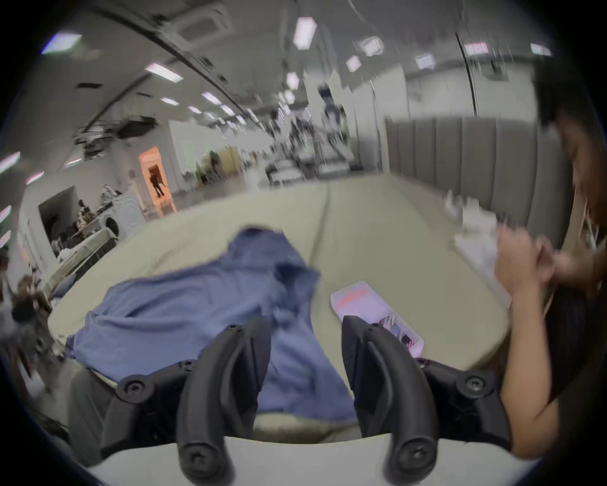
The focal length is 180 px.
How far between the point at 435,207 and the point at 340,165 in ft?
7.16

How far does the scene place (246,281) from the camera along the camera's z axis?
32.2 cm

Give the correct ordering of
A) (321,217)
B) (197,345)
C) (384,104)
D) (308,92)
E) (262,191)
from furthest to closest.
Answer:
(308,92) → (384,104) → (262,191) → (321,217) → (197,345)

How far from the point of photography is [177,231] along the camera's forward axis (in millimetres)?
694

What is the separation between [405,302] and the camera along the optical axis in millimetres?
241

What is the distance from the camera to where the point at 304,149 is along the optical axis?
4888mm

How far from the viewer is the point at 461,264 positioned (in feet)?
0.89

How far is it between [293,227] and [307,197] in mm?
306

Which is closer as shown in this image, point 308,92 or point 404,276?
point 404,276

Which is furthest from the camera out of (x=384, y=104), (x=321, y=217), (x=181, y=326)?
(x=384, y=104)

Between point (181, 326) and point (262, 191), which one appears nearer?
point (181, 326)

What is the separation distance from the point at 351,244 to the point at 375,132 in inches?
139.06

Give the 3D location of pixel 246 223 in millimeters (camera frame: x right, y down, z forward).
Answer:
(-204, -72, 623)

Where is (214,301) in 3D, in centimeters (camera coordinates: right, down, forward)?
(-16.2, 10.6, 29.2)

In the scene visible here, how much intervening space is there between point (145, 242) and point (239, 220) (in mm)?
547

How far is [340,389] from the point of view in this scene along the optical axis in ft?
0.47

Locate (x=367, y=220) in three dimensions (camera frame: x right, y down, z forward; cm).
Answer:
(18.3, -6.6, 49.4)

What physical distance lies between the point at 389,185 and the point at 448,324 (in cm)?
73.2

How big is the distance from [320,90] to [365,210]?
254.8 centimetres

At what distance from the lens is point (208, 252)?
47.7 cm

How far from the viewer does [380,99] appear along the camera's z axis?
2.29 metres

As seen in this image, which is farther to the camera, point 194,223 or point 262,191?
point 262,191

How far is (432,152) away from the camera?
2.035 feet
